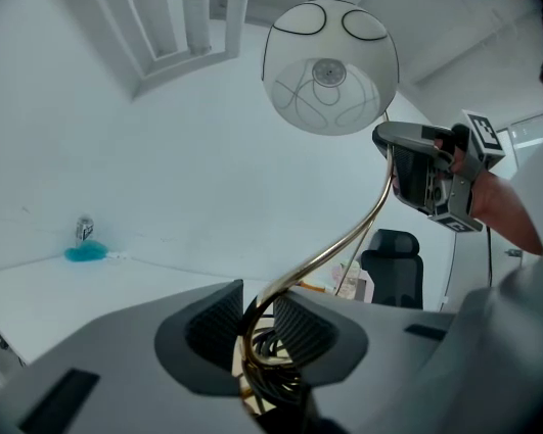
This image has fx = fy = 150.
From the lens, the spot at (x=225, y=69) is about 60.2 cm away.
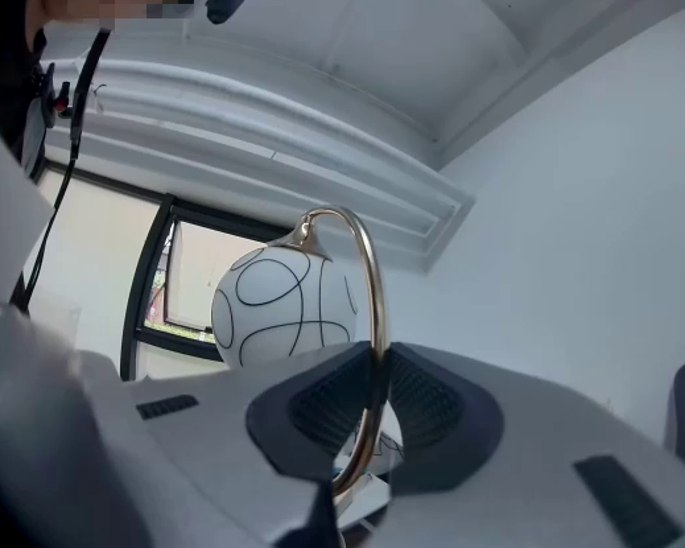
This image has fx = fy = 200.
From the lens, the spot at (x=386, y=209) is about 136.8 cm away.
